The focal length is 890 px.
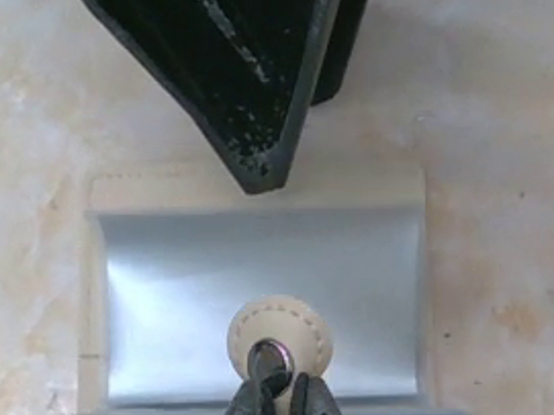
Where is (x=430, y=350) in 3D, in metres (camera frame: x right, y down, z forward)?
(0.046, 0.043, 0.262)

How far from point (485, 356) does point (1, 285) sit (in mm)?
146

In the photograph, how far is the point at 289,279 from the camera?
26.0cm

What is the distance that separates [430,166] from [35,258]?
125 millimetres

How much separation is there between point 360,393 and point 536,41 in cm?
13.6

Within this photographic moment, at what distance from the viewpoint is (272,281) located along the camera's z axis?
0.852 ft

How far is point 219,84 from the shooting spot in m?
0.220

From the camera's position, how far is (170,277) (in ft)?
0.851

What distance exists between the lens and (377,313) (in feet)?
0.853

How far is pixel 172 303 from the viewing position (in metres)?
0.256

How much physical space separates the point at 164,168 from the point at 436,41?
0.100 meters

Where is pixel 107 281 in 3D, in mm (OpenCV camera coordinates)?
(-51, 22, 266)

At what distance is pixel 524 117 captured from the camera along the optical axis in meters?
0.290

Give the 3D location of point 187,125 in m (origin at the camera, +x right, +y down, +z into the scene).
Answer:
(-0.028, -0.025, 0.285)

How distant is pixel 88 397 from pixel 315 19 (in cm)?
12.6

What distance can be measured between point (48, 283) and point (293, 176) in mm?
81

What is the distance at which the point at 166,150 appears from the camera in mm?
281

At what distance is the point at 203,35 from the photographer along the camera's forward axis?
212mm
